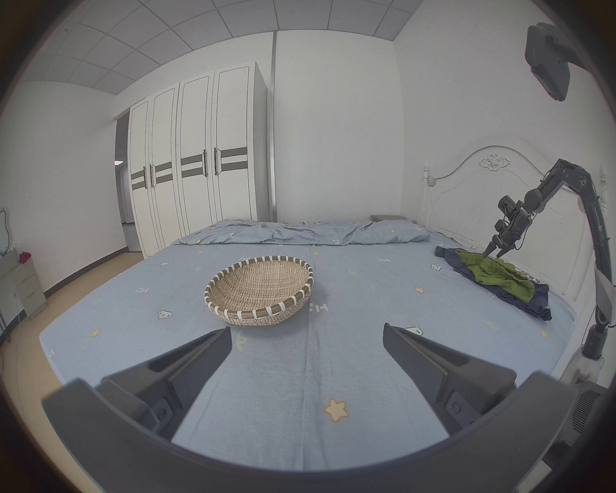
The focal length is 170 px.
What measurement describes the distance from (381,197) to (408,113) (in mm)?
1048

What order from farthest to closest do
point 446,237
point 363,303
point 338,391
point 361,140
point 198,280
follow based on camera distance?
point 361,140
point 446,237
point 198,280
point 363,303
point 338,391

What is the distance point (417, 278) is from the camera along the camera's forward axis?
530mm

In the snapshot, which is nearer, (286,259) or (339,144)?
(286,259)

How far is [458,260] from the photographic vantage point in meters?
0.623

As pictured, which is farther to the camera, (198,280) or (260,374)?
(198,280)

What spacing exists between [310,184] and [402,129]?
133.2cm

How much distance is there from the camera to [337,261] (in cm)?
68.2

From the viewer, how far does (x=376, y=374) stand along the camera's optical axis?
0.751ft

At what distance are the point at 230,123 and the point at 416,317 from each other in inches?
67.36

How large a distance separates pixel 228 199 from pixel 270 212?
595mm

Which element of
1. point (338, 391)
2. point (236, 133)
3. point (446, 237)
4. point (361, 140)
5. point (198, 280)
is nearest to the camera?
point (338, 391)

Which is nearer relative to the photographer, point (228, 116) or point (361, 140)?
point (228, 116)

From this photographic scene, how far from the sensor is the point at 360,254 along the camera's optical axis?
745mm

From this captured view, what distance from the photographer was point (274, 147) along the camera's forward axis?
1.659 metres

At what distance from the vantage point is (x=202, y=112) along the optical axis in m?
1.064

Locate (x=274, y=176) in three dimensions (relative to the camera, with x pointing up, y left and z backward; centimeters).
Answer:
(79.0, 37.1, -175.3)

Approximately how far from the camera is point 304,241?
0.901m

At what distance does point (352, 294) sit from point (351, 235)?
511 mm

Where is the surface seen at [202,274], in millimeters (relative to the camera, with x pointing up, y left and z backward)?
(-104, 402, -567)

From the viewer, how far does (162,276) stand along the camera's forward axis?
21.13 inches

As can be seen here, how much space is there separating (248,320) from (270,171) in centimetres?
175.8

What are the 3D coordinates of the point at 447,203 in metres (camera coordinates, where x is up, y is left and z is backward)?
(0.333, -1.081, -1.034)
